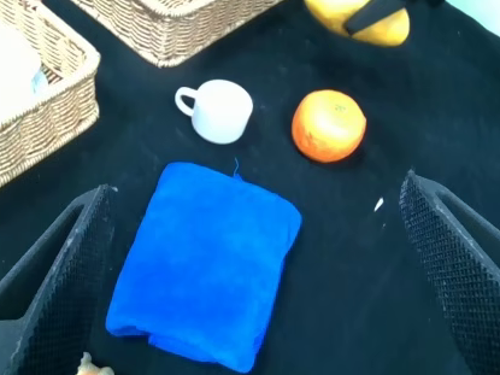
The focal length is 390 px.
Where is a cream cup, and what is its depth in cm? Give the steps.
Pixel: (222, 111)
Edges: (197, 88), (242, 133)
Size in the image = √((242 − 197)² + (133 − 88)²) = 64 px
Real size ≈ 6.2 cm
Depth = focal length × real size ÷ size in the image = 390 × 6.2 ÷ 64 = 37.8 cm
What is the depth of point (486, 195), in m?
0.450
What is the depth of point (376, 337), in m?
0.326
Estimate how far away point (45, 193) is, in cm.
32.3
